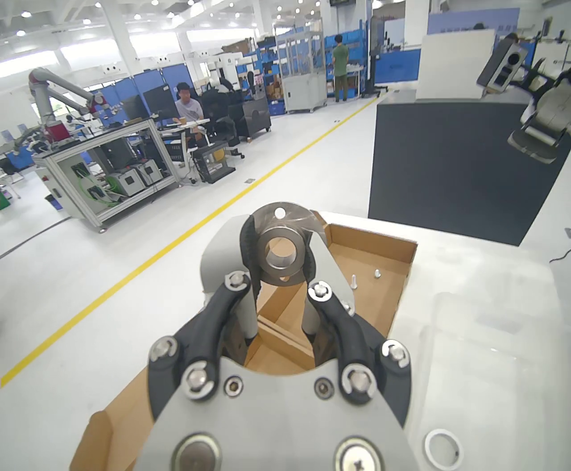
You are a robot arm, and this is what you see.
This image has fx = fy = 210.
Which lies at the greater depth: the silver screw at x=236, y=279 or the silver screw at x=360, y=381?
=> silver screw at x=236, y=279
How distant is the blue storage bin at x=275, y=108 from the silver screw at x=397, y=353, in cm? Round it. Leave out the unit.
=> 684
